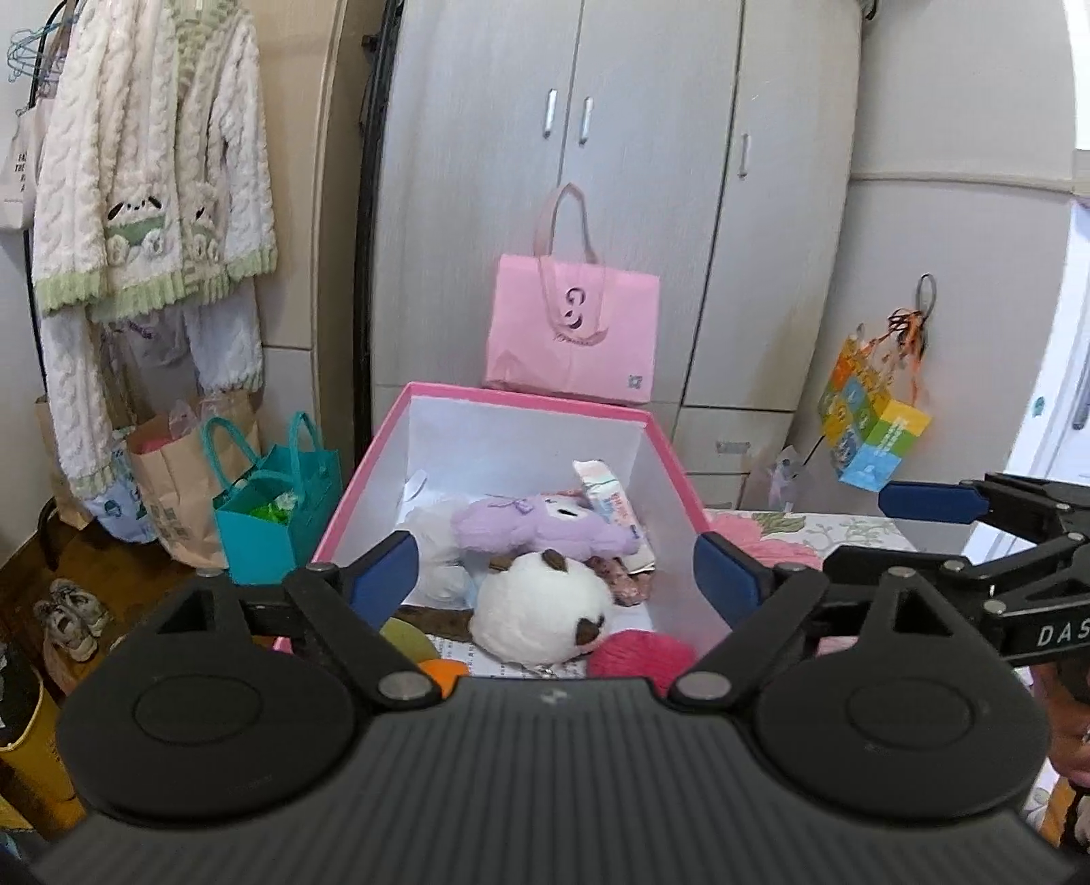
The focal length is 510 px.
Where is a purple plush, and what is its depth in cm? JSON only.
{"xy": [535, 523], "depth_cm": 30.8}
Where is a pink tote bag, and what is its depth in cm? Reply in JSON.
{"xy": [573, 330], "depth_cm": 94.2}
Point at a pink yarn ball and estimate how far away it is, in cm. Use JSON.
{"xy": [660, 659], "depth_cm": 26.3}
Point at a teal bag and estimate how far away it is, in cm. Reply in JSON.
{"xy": [263, 551], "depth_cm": 81.3}
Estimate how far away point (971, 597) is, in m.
0.101
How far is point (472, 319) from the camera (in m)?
1.027
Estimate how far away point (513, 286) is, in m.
0.932
